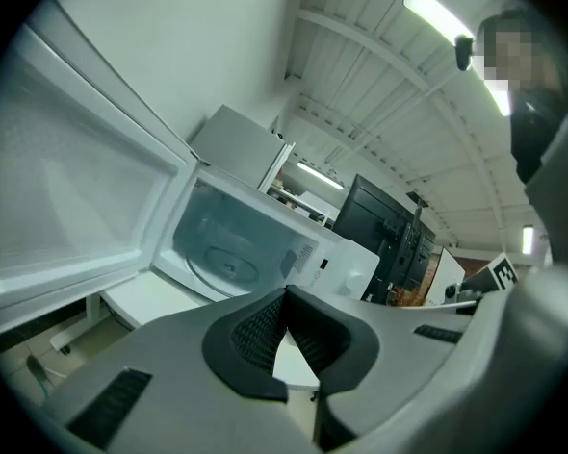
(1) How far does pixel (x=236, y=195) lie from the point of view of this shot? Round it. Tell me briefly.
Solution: The depth is 10 inches.
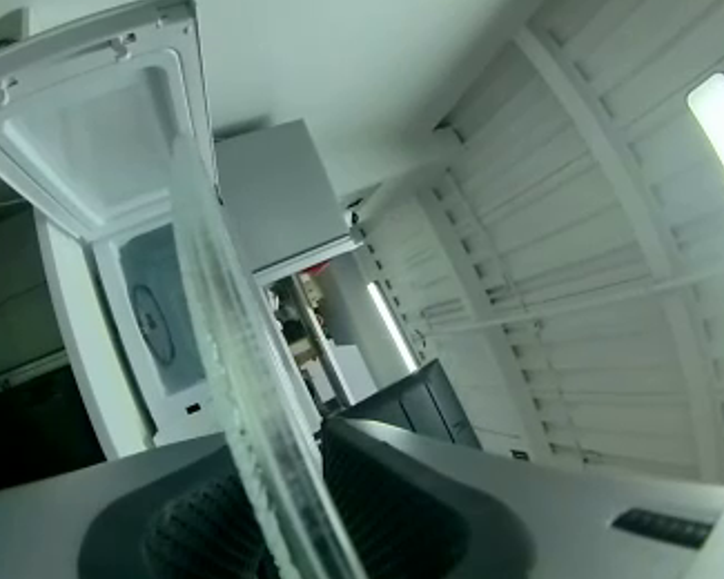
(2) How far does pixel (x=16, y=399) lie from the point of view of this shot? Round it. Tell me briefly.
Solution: The depth is 27 inches.
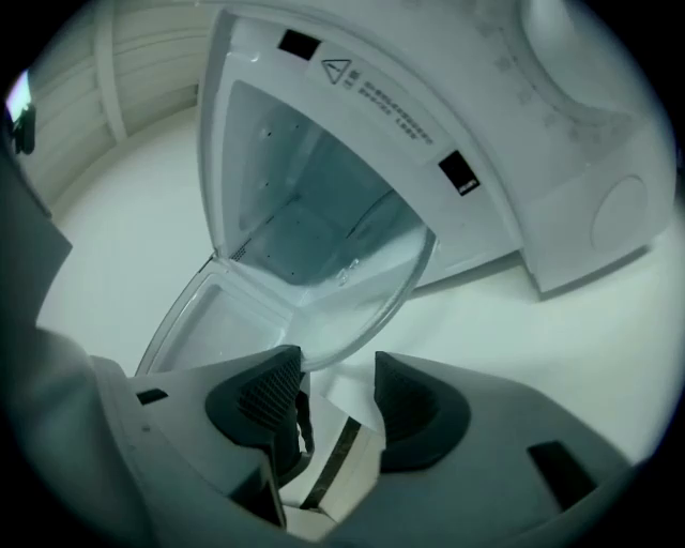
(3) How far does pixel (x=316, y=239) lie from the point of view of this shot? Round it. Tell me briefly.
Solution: The depth is 16 inches.
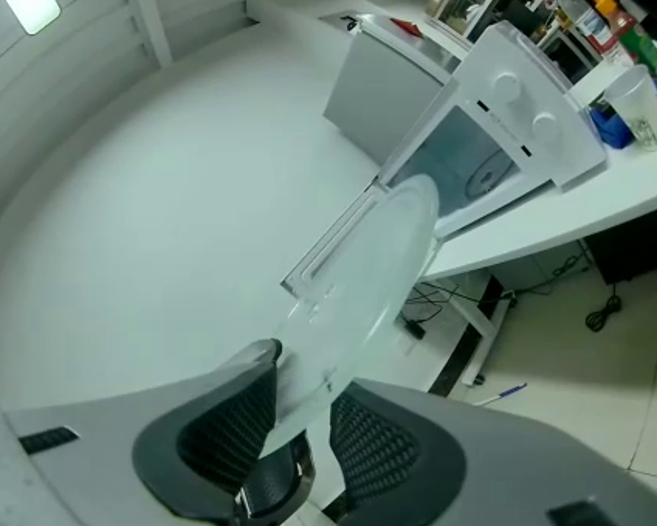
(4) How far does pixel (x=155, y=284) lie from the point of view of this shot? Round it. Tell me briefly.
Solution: The depth is 36 inches.
